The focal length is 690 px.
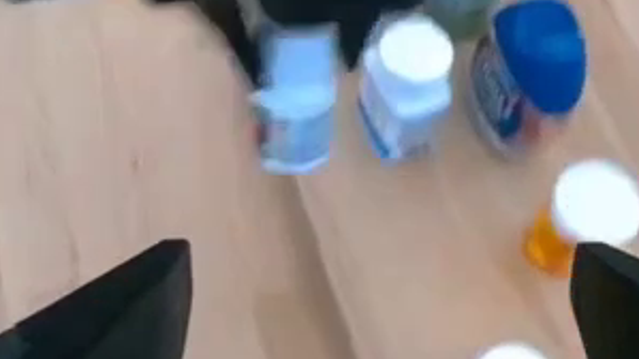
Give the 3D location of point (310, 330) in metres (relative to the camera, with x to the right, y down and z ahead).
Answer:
(-0.005, 0.091, 0.427)

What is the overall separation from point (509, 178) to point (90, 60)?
1.006 ft

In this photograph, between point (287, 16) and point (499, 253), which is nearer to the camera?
point (287, 16)

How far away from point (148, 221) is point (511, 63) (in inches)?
9.77

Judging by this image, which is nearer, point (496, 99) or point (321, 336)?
point (496, 99)

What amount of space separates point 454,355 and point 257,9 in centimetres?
26.5

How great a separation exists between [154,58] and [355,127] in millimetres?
168

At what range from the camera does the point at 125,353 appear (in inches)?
3.08

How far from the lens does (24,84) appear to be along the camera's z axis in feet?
1.619

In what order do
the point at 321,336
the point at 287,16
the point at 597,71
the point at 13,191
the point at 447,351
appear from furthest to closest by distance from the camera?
the point at 597,71, the point at 13,191, the point at 321,336, the point at 447,351, the point at 287,16

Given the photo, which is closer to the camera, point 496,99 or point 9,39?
point 496,99

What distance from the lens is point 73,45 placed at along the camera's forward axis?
50.8 centimetres

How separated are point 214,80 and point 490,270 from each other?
235 mm

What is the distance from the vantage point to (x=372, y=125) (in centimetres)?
41.5

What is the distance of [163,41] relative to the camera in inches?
20.12

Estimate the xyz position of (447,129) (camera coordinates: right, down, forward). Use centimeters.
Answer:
(8.2, -3.2, 43.8)

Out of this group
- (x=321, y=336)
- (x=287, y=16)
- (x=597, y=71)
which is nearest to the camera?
(x=287, y=16)

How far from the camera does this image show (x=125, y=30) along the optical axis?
514 mm

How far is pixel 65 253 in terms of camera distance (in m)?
0.445

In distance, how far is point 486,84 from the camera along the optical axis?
406 mm

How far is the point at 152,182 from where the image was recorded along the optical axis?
46.5 cm

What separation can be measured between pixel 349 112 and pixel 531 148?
0.375ft

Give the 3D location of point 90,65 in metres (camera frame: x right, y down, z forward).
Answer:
(-0.166, -0.084, 0.501)
